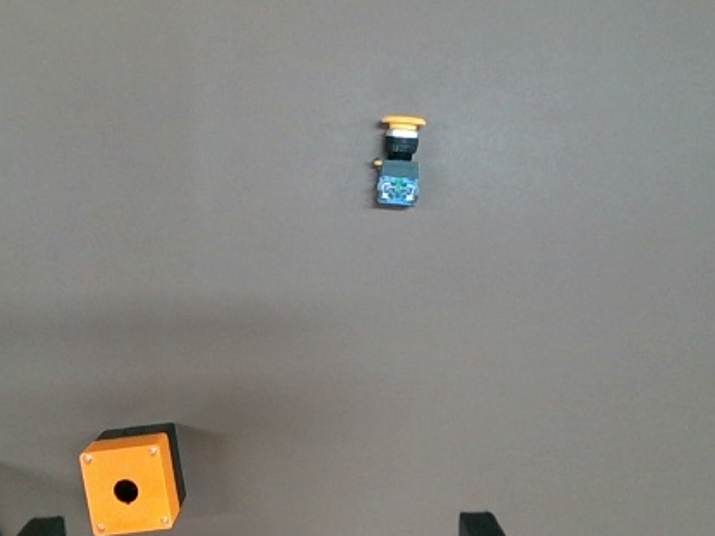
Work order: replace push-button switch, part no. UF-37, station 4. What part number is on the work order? The part number is UF-37.
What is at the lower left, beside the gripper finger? It is an orange and black box with a round hole in its face.
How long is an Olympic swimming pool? An Olympic swimming pool is 50 metres long.
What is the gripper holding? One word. Nothing
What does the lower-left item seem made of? Mostly hard plastic
Tell me how far into the scene pixel (64, 314) sits, measured from the camera. 607 millimeters.
Where along the depth axis is the orange-yellow-capped button at (398, 166), counting from the camera? 586 millimeters.
